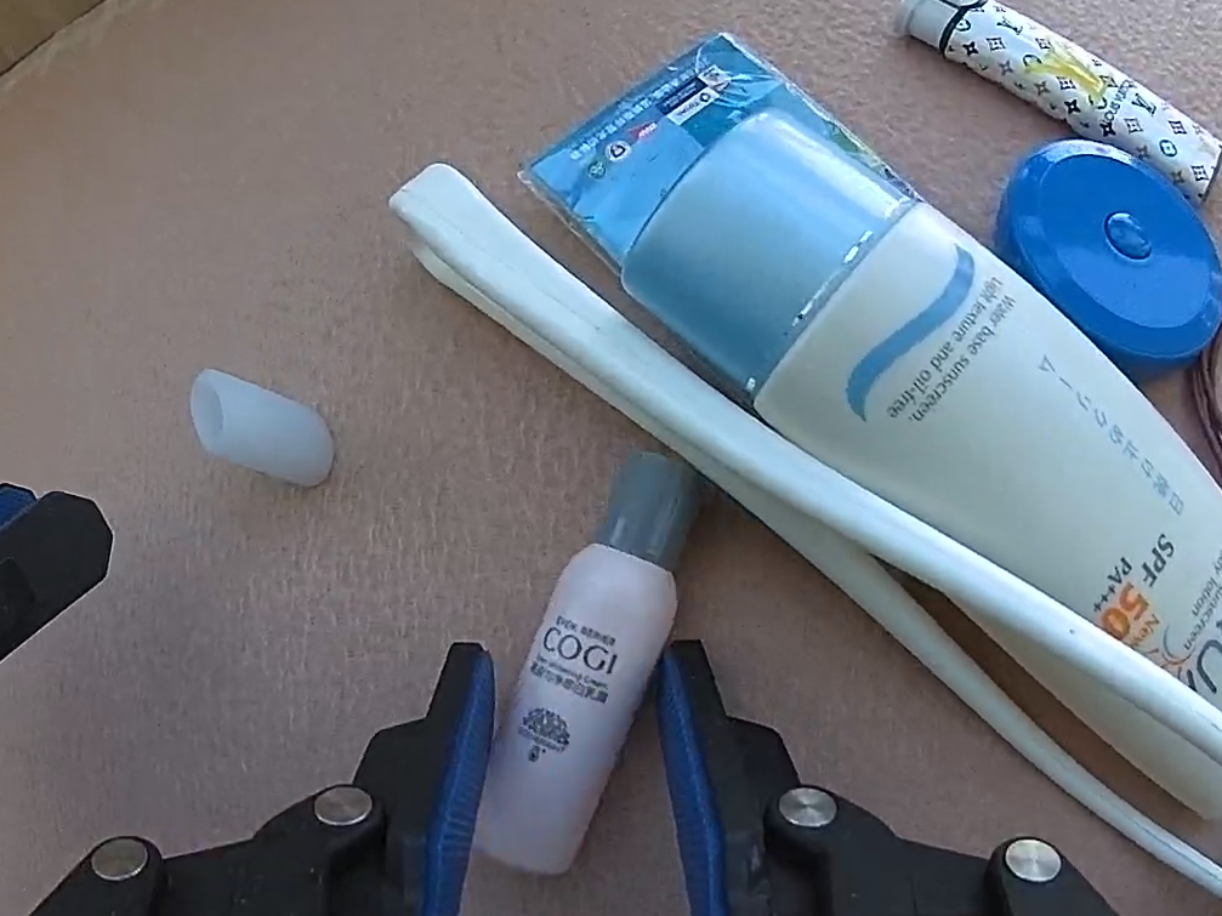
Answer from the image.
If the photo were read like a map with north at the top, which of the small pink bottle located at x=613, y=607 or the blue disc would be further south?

the small pink bottle

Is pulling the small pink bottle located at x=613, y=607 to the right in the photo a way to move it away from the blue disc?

no

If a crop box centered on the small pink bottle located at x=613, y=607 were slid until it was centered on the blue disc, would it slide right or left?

right

